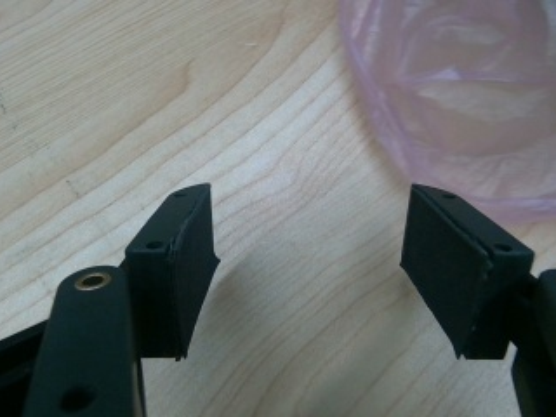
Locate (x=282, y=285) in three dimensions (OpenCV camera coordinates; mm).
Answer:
(1, 23, 111)

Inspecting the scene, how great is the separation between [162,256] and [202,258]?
0.020m

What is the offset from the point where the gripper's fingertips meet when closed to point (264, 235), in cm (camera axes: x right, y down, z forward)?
(-1.4, 0.1, 0.6)

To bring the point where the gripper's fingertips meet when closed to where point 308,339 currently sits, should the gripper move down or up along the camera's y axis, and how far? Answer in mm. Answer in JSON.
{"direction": "down", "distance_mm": 29}

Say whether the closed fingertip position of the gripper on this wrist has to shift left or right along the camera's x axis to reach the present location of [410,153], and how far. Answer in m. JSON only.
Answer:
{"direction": "right", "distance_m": 0.036}

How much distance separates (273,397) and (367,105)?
10.5 centimetres

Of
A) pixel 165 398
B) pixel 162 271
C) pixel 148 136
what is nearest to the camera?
pixel 162 271

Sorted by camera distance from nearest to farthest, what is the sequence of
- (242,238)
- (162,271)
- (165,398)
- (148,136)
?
(162,271) → (165,398) → (242,238) → (148,136)

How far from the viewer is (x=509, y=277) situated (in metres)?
0.066

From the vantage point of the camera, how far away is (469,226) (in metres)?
0.073

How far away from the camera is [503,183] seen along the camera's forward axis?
0.124 meters

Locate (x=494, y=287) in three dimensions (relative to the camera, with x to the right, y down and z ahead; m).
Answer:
(0.039, 0.014, 0.067)

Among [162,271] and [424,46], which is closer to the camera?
[162,271]

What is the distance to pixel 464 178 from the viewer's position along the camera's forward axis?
12.6 centimetres

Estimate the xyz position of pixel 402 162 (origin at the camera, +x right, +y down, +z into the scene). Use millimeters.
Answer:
(43, -16, 130)

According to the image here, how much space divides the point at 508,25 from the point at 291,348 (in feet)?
0.524

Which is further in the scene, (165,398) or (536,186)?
(536,186)

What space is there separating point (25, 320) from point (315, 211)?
3.66 inches

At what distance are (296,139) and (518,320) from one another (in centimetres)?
9.1

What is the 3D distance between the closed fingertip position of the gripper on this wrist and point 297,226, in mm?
8

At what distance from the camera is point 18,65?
16.4 cm

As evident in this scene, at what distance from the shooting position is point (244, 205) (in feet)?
0.410

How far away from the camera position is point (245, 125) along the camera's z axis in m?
0.141

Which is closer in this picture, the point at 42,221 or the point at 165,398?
the point at 165,398

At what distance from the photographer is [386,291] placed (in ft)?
0.357

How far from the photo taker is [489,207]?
0.121 meters

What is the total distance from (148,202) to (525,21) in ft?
0.563
